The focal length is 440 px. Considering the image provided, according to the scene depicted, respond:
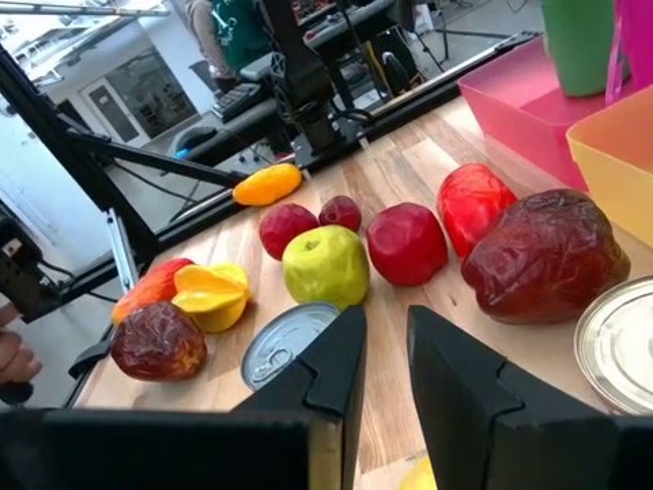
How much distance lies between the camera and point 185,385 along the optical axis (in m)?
0.41

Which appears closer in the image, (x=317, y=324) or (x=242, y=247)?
(x=317, y=324)

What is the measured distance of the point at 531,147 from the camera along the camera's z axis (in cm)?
40.8

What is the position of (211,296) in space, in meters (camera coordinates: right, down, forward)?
(-0.115, 0.051, 0.447)

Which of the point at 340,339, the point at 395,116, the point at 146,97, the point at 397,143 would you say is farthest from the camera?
the point at 146,97

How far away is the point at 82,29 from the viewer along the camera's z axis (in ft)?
13.49

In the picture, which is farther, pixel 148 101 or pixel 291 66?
pixel 148 101

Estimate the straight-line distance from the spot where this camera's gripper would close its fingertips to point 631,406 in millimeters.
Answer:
134

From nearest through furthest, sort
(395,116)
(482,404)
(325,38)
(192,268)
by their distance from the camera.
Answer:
(482,404), (192,268), (395,116), (325,38)

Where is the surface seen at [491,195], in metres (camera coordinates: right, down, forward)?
(0.125, -0.037, 0.327)

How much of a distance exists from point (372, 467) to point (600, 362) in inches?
5.39

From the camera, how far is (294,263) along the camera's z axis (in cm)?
36.8

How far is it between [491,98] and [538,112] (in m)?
0.12

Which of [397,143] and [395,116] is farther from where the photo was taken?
[395,116]

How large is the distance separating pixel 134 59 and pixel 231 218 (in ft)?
14.33

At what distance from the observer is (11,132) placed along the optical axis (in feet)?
11.66

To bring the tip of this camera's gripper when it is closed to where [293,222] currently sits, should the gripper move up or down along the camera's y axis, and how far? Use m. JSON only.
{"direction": "up", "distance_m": 0.043}

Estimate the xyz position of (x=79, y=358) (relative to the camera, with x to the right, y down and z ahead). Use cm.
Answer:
(-31.5, 14.5, 57.4)

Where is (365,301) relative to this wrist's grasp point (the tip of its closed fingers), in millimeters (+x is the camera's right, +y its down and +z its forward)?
(19, 30, 274)

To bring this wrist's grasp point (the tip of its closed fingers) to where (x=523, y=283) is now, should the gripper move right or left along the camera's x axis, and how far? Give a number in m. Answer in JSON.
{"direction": "right", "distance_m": 0.096}

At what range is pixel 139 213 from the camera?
32.95 inches

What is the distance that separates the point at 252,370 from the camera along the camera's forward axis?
0.33 metres

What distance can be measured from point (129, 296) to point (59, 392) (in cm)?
16.0

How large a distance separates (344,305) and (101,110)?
4818mm

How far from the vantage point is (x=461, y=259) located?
1.198 feet

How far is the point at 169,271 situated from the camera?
0.54m

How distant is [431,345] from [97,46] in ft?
16.59
